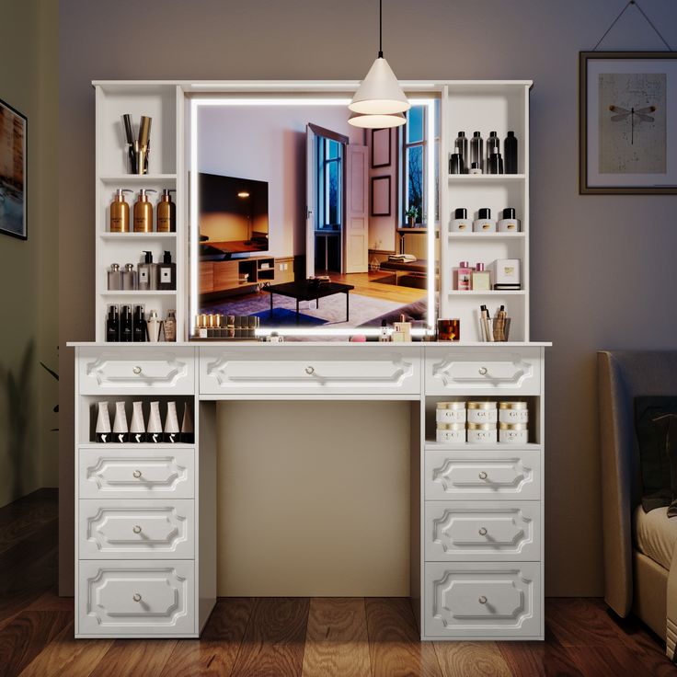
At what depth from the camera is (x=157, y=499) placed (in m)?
2.64

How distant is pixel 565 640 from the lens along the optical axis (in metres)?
2.65

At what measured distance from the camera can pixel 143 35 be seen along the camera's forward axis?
3.06 metres

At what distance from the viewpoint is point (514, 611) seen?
8.70 feet

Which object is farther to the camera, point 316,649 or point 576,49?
point 576,49

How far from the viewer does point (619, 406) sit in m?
2.88

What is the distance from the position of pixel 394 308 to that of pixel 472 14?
135 centimetres

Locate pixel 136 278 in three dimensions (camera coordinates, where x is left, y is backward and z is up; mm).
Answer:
(863, -2957, 258)

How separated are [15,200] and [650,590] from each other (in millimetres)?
4390

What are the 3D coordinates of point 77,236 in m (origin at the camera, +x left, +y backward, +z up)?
(1.16, -3.07, 0.45)

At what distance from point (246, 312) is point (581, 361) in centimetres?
152

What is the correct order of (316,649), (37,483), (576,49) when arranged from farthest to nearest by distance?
(37,483), (576,49), (316,649)

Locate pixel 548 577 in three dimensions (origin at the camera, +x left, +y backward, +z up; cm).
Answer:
(-94, -310, -107)

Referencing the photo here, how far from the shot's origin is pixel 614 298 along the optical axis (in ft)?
10.2

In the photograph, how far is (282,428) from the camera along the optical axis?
3078 millimetres

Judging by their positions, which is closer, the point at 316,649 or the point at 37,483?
the point at 316,649

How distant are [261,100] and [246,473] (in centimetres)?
164

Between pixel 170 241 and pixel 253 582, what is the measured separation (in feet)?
5.12

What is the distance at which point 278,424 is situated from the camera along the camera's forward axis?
3.08m

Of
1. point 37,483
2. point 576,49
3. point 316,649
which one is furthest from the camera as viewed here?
point 37,483

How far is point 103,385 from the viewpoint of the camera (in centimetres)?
266

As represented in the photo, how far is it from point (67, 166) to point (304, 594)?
2.18 meters
